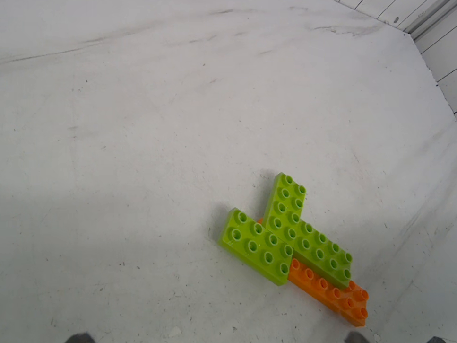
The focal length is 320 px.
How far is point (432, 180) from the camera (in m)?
0.482
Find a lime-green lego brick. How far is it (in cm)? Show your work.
Pixel: (245, 238)
Edges: (226, 224), (289, 269)
Size in the image = sqrt((289 - 226)**2 + (269 - 224)**2) = 77 px
Real size ~ 6.2 cm
Distance from the camera = focal length * real size / size in the image = 320 * 6.2 / 77 = 25.8 cm
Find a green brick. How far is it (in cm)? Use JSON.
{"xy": [287, 196], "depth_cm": 28.9}
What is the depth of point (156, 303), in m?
0.219
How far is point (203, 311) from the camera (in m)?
0.232
